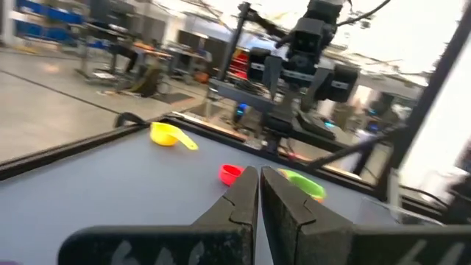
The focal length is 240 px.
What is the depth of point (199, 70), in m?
5.253
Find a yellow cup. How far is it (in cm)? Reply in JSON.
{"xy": [167, 135], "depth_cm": 61.5}
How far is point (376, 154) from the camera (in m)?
0.813
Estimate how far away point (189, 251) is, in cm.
3.6
